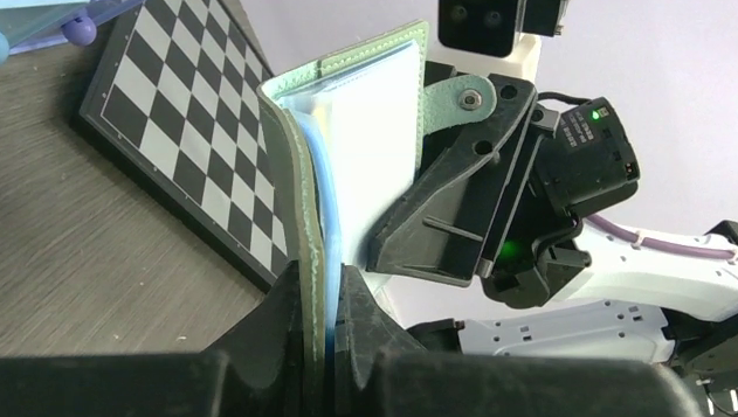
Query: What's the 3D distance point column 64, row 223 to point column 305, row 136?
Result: 241 millimetres.
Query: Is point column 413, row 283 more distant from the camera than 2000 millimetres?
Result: No.
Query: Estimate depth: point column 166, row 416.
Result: 31 millimetres.
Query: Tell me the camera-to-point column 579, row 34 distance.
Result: 708 millimetres.
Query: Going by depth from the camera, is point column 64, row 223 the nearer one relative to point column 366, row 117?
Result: No.
